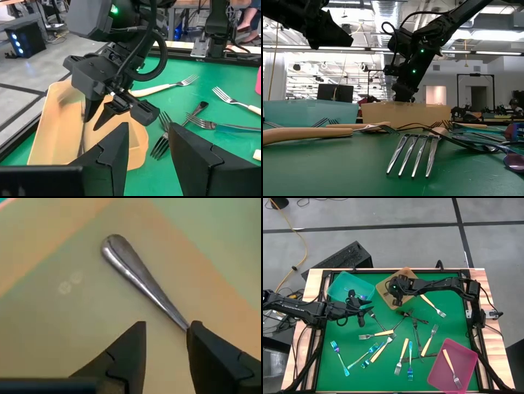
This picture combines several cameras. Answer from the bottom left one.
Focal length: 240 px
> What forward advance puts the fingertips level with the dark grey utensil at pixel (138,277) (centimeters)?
~7.3 centimeters
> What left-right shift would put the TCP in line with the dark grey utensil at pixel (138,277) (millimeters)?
14 millimeters left
